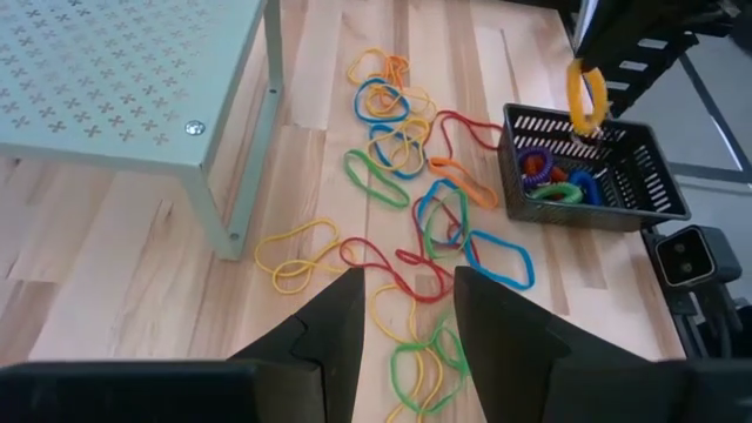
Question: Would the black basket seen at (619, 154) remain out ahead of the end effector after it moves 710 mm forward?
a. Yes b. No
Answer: b.

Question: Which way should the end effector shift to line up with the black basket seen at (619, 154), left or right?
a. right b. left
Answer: a.

